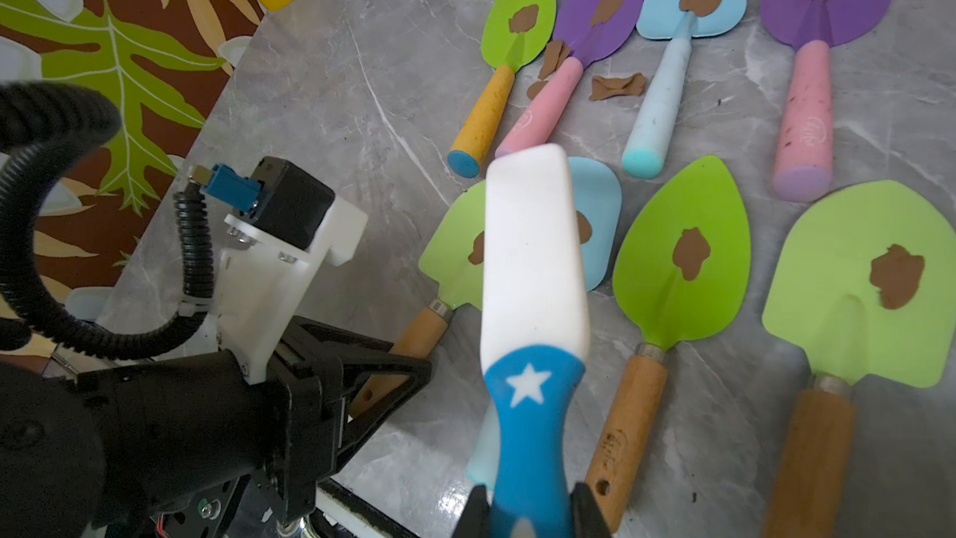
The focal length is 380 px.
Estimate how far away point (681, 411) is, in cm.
20.7
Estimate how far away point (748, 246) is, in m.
0.211
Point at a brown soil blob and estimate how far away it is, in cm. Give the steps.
Pixel: (895, 269)
Opposite edges: (881, 302), (906, 250)
Size in pixels = sqrt((906 - 881)**2 + (302 - 250)**2) = 58 px
Actual size ~ 2.8 cm
Depth = focal length * actual size / size in pixels = 380 * 2.8 / 58 = 18.3 cm
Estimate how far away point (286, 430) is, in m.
0.161
